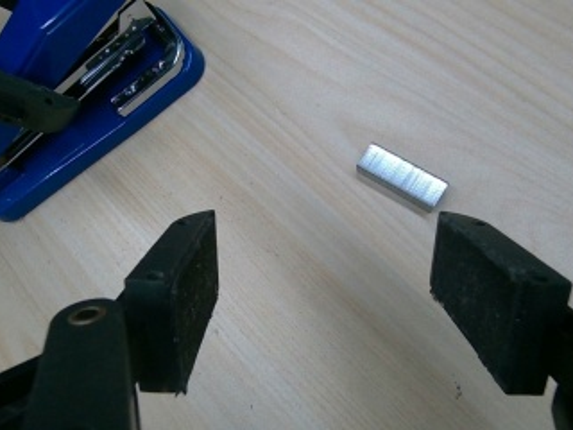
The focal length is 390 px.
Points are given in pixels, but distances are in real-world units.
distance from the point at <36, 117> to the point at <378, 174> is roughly 14.4 centimetres
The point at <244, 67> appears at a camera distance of 19.6 centimetres.
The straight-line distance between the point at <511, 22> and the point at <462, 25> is 2.0 centimetres.
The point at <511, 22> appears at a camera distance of 17.2 centimetres.
